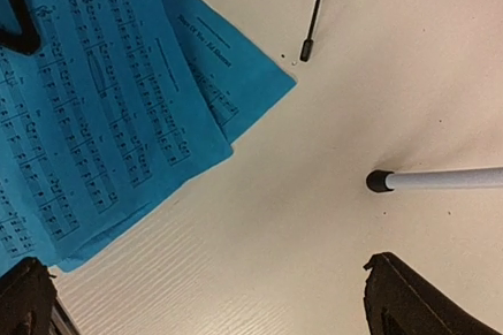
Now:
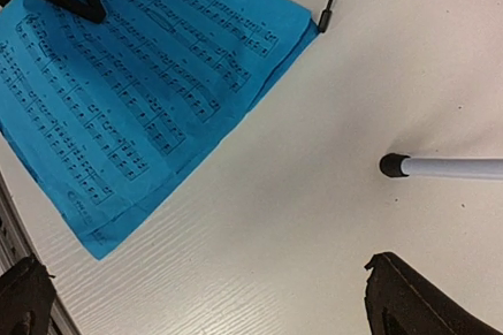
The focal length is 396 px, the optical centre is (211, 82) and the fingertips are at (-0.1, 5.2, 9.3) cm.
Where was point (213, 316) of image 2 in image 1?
[220, 332]
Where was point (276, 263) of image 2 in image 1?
[275, 278]
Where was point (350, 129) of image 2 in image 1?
[335, 150]
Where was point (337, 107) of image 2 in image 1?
[322, 131]
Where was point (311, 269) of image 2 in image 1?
[309, 282]
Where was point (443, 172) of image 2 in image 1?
[428, 184]
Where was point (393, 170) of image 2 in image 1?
[378, 186]
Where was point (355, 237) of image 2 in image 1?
[347, 250]
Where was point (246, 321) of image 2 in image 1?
out of view
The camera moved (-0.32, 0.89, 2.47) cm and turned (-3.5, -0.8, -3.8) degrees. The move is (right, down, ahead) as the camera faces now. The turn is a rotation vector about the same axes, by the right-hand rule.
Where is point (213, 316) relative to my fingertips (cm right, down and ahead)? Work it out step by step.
Same point in image 1: (220, 332)
Lens distortion: too large to triangulate
Depth by eye: about 28.4 cm
Right of the camera: about 0.2 cm
Down from the camera: about 19.0 cm
From the fingertips = (right, down, depth) - fingertips = (0.2, 19.0, 28.4) - (-0.1, 5.2, 9.3) = (0.3, 13.8, 19.1) cm
Between the fingers? no
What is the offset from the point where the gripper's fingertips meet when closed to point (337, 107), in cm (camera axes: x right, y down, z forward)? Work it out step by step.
Same point in image 1: (322, 131)
Lens distortion: too large to triangulate
Depth by eye: about 33.5 cm
Right of the camera: about 11.1 cm
Down from the camera: about 2.2 cm
From the fingertips = (right, down, depth) - fingertips = (11.1, 2.2, 33.5) - (-0.1, 5.2, 9.3) = (11.2, -3.0, 24.2) cm
Between the fingers? no
